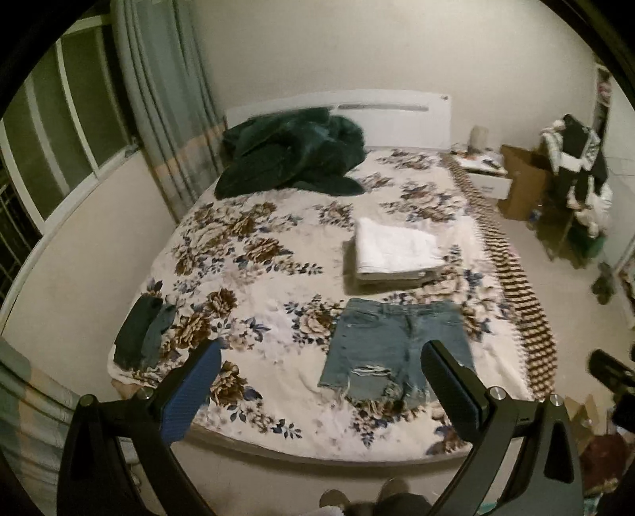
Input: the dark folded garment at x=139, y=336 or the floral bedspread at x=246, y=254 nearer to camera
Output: The dark folded garment
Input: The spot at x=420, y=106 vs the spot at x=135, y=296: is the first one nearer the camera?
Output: No
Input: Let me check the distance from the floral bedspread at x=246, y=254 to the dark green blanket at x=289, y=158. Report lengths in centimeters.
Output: Roughly 60.9 cm
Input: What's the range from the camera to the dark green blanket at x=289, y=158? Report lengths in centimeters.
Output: Roughly 124.6 cm
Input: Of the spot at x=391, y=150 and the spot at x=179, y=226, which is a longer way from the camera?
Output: The spot at x=391, y=150
